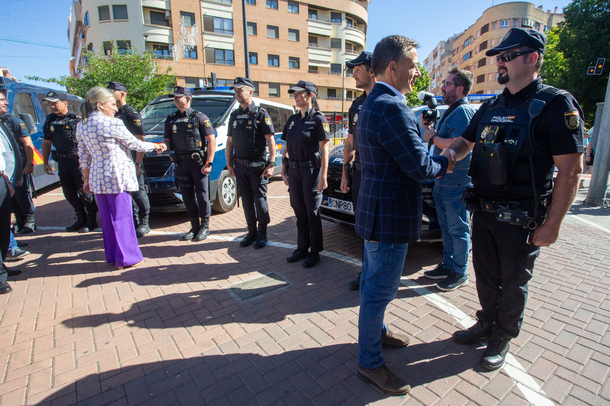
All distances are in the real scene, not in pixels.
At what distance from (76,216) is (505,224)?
6549mm

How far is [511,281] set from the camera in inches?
88.3

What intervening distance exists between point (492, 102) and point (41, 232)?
6.73 metres

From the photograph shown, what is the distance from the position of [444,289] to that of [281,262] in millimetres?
1896

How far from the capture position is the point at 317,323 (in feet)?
9.37

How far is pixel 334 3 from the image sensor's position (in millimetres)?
39375

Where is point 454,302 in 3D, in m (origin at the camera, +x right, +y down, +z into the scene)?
(1.45, 0.97, 3.17)

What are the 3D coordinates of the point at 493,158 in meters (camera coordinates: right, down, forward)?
(1.22, -0.29, 2.11)

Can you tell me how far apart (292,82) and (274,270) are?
36283 mm

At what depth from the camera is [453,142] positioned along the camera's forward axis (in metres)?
2.50

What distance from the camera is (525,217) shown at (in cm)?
208

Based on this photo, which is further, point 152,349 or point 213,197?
point 213,197

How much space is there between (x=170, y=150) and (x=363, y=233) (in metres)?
4.16

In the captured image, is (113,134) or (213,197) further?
(213,197)

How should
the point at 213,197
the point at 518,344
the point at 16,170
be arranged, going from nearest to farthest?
the point at 518,344 < the point at 16,170 < the point at 213,197

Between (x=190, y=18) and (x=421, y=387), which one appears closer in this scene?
(x=421, y=387)

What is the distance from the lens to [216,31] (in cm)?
3269

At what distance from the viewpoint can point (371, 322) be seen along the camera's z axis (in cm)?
210

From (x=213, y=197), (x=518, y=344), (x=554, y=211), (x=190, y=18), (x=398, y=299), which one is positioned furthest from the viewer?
(x=190, y=18)

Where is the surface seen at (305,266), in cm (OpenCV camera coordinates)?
(1, 77, 396)

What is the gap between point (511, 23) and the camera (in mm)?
49438

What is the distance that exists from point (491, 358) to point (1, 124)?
21.3ft

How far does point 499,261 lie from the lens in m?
2.35
